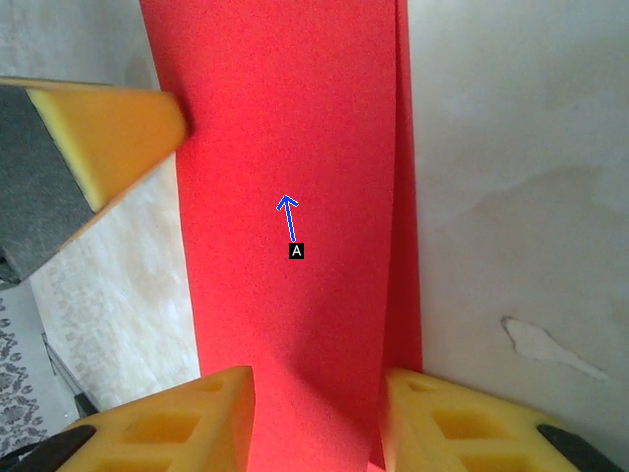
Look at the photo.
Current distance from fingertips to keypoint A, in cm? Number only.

4.9

